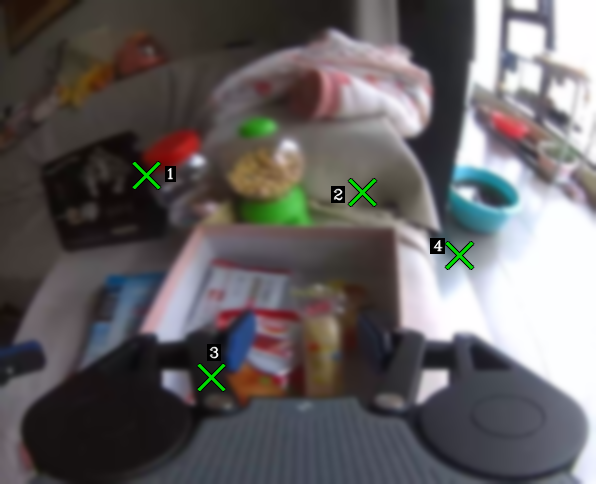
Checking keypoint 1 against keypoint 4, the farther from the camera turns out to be keypoint 4.
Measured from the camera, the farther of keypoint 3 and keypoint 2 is keypoint 2.
